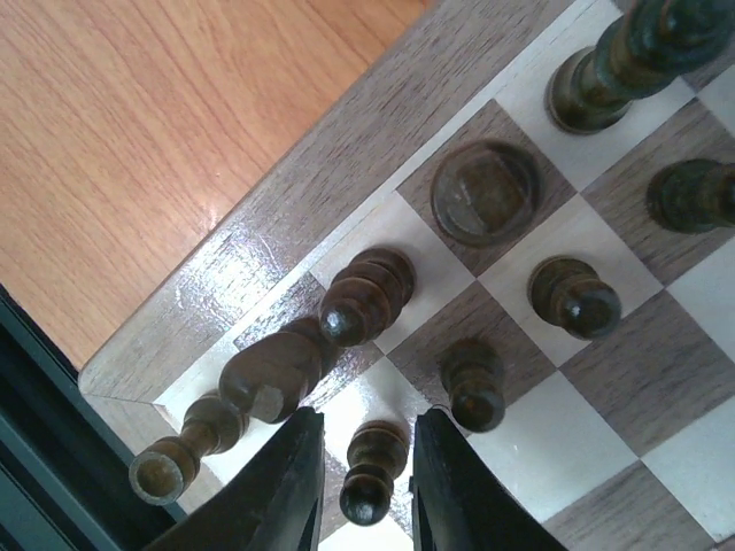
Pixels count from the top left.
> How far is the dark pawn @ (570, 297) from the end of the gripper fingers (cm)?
4.9 cm
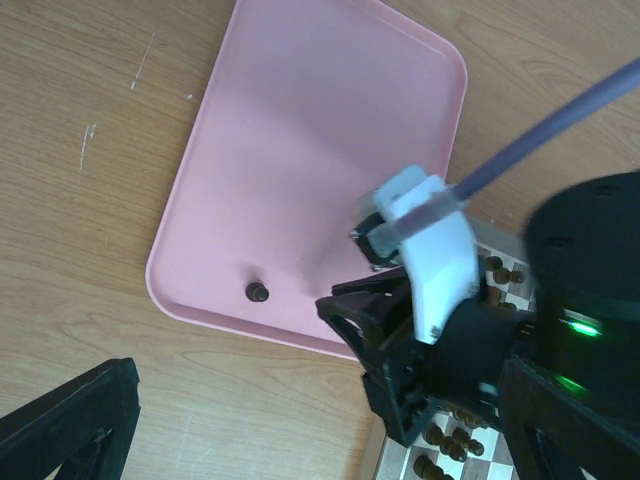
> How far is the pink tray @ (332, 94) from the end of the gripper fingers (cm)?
29.1 cm
